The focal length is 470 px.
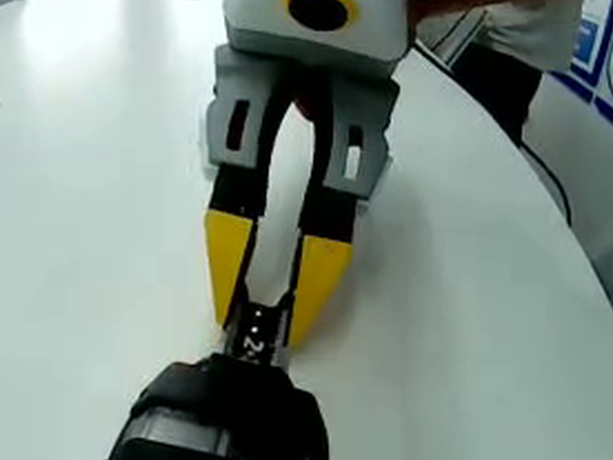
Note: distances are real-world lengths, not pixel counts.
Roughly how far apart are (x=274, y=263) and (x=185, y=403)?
181 millimetres

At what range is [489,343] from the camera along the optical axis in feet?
0.812

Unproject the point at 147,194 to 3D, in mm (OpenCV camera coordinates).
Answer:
(-101, -25, 293)

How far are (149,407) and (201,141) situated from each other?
31.3cm

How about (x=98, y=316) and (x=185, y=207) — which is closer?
(x=98, y=316)

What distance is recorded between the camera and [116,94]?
0.440 meters

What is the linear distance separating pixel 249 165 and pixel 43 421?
14.1cm

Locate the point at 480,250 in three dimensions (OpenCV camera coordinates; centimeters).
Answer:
(12.6, 0.8, 32.5)

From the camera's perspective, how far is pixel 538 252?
34.9cm

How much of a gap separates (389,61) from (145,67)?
0.420 metres

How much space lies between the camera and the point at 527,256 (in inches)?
13.26

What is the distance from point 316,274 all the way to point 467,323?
0.351ft

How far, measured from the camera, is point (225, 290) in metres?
0.202

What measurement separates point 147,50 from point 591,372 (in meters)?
0.616

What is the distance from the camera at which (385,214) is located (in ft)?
1.079

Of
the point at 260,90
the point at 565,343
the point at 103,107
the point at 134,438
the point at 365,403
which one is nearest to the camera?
the point at 134,438

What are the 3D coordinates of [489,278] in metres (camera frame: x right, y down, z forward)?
(0.123, 0.026, 0.298)

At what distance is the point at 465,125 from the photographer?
0.560 meters

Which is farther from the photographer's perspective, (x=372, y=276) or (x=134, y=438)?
(x=372, y=276)

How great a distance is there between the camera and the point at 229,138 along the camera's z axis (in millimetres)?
214

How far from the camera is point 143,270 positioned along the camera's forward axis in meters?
0.235

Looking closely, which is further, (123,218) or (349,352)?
(123,218)

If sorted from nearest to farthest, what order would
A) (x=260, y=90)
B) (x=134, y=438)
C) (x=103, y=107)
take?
(x=134, y=438) → (x=260, y=90) → (x=103, y=107)
